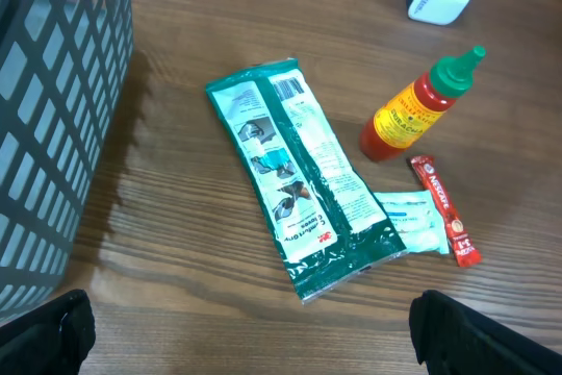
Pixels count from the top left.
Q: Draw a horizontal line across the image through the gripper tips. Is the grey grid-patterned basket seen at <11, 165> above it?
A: yes
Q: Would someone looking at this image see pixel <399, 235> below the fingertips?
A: no
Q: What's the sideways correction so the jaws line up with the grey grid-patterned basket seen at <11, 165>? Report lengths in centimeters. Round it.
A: left by 14 cm
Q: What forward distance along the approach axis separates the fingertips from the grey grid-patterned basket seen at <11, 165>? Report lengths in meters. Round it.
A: about 0.11 m
